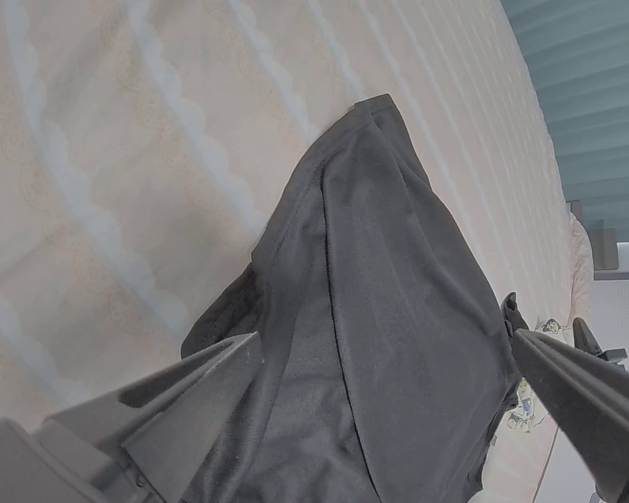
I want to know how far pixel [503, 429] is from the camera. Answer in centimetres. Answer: 45.6 centimetres
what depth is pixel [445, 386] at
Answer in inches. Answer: 12.0 inches
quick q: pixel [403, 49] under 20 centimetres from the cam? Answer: no
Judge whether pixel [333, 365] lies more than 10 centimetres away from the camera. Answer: yes
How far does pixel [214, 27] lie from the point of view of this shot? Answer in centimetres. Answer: 15.5 centimetres
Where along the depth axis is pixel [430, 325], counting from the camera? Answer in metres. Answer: 0.281 metres
